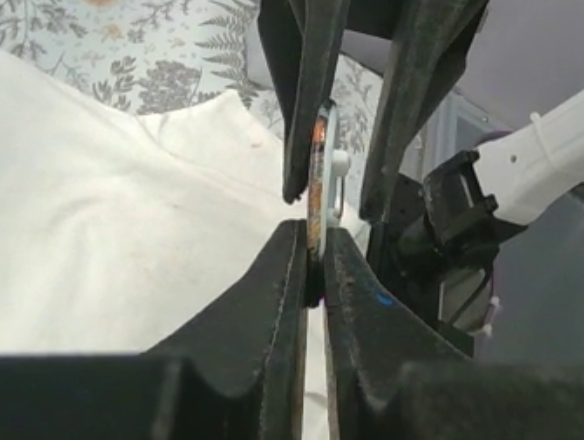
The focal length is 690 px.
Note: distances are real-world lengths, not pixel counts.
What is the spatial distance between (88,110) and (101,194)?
0.273 ft

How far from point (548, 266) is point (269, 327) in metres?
0.763

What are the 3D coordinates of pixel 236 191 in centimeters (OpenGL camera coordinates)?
(-5.0, 2.7, -61.8)

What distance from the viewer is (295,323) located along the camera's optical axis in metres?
0.102

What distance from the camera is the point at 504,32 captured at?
0.801 m

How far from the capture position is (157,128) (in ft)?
2.019

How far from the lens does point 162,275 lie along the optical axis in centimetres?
55.1

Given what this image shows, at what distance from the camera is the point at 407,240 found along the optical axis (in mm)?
645

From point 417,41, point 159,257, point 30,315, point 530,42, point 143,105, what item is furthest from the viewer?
point 530,42

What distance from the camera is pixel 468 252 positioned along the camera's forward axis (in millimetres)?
589

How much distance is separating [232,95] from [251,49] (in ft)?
0.214

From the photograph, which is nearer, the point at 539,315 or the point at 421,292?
the point at 421,292

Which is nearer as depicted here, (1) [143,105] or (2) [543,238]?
(1) [143,105]

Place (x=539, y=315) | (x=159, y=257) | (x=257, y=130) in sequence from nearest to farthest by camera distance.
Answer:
(x=159, y=257)
(x=257, y=130)
(x=539, y=315)

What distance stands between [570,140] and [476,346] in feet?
0.835

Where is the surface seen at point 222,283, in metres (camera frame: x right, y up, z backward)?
(-0.057, -0.051, -0.574)

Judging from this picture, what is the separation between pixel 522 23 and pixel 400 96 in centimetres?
71.0

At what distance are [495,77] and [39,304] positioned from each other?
617 millimetres

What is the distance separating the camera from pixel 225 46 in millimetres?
715

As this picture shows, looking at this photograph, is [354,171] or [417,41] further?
[354,171]

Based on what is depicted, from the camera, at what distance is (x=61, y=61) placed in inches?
23.89

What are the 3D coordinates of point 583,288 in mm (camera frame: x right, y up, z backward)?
(344, -81, -802)

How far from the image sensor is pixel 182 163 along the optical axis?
0.605m
